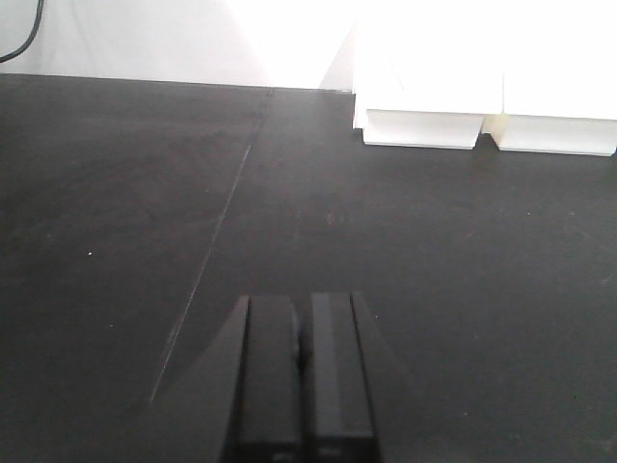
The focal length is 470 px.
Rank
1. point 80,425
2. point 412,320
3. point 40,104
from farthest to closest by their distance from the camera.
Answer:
1. point 40,104
2. point 412,320
3. point 80,425

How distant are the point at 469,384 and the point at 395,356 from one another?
0.146 ft

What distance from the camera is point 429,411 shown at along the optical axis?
2.92 inches

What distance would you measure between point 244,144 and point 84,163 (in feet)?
0.58

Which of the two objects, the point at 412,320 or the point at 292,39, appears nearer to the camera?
the point at 412,320

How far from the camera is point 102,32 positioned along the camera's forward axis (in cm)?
74.0

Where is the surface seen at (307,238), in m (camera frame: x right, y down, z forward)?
(0.007, 0.024, 0.408)

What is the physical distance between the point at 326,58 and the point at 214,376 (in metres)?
0.71

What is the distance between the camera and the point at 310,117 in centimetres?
64.6

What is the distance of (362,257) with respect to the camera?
0.39 metres

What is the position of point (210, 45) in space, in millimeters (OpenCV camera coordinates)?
(-137, -253, 739)

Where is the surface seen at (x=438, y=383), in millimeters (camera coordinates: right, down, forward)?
(82, 103, 285)

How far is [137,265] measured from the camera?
0.37 m

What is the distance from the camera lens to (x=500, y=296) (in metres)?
0.35

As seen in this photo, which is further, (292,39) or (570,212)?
(292,39)

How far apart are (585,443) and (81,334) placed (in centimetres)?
30.3

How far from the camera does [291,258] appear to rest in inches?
15.10

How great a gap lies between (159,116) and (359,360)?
60.5 centimetres

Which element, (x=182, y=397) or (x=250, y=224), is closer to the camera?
(x=182, y=397)

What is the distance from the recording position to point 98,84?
29.34 inches

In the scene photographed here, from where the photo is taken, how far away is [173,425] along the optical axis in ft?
0.23

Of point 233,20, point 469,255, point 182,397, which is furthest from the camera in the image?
point 233,20

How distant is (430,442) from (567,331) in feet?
1.01
